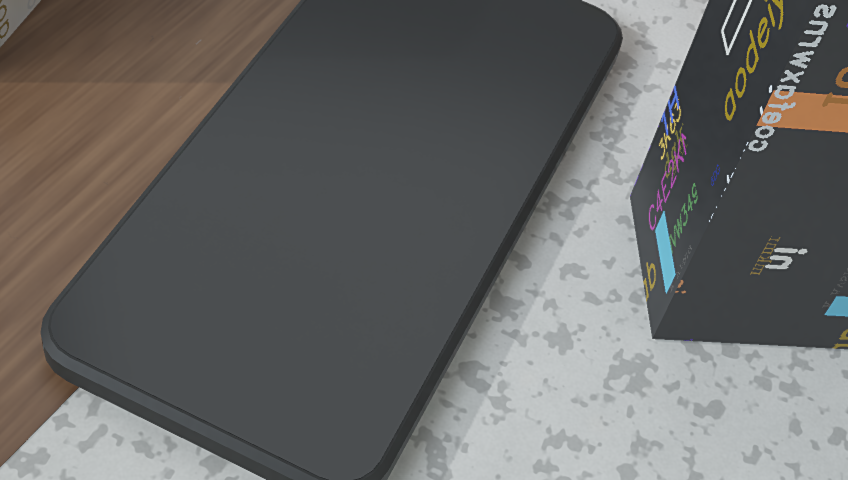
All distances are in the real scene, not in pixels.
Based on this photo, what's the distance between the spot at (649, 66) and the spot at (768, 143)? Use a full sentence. The distance separating the spot at (649, 66) and the spot at (768, 143) is roughly 4.1 inches.
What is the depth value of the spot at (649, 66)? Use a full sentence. The spot at (649, 66) appears at a camera distance of 13.0 inches.
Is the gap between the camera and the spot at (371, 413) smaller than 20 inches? yes
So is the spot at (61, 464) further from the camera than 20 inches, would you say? no
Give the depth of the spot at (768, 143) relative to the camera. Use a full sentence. The picture puts the spot at (768, 143) at a depth of 9.1 inches.
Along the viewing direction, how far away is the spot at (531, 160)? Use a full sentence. From where the picture was taken, the spot at (531, 160) is about 11.6 inches away.
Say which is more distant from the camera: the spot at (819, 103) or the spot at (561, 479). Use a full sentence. In this photo, of the spot at (819, 103) and the spot at (561, 479), the more distant one is the spot at (561, 479).
